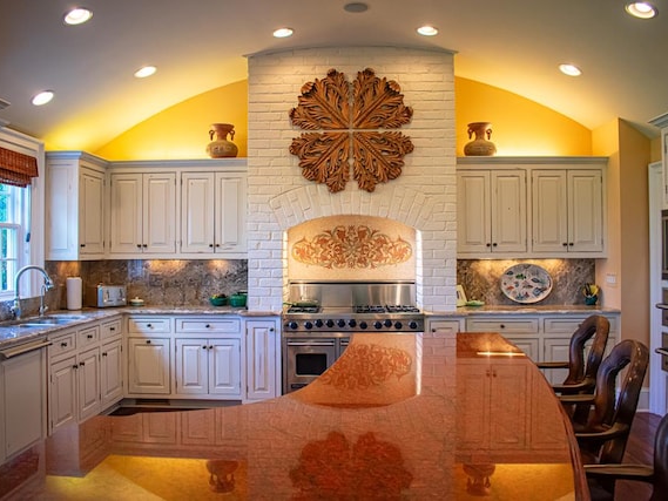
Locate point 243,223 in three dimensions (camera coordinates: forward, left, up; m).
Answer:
(5.49, 0.91, 0.27)

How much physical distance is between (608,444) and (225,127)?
4564mm

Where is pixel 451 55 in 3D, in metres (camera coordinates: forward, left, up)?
(5.22, -1.11, 1.85)

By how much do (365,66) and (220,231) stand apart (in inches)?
84.8

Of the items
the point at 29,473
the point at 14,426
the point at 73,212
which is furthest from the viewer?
the point at 73,212

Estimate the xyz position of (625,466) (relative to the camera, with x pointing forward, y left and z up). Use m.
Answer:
(1.73, -0.91, -0.68)

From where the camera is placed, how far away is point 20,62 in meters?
3.85

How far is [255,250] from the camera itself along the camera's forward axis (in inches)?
207

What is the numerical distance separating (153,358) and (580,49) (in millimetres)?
4610

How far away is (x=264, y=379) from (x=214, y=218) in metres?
1.67

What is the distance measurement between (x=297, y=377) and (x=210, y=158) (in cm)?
234

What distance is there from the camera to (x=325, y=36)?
495 centimetres

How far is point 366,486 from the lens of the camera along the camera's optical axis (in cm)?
125

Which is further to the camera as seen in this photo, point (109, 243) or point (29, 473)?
point (109, 243)

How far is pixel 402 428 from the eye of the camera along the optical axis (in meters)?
1.66

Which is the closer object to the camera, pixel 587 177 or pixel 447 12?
pixel 447 12

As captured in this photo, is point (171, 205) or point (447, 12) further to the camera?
point (171, 205)

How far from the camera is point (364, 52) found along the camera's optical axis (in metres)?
5.21

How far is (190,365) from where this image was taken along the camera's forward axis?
17.2 ft

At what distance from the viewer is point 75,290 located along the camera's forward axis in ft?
17.5

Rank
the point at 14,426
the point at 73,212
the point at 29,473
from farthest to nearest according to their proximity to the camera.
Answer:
the point at 73,212 → the point at 14,426 → the point at 29,473

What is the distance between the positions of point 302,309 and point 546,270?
2618 mm

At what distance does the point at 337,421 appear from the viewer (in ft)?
5.72
